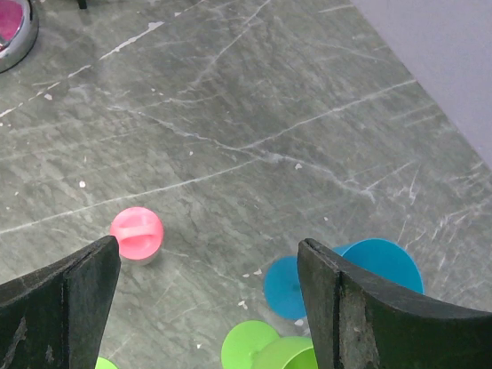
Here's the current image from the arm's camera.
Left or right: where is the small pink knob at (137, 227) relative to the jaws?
left

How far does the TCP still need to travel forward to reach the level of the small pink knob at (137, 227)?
2.9 in

